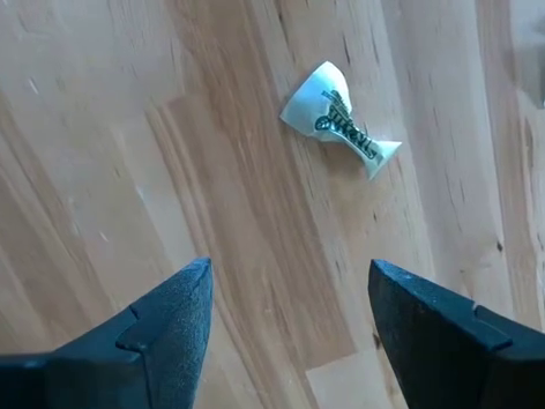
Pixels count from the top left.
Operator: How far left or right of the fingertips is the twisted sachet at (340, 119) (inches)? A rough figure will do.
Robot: Right by 1 inch
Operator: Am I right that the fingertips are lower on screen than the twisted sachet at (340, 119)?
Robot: Yes
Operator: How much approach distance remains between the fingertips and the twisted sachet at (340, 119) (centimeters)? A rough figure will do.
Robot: 8 centimeters
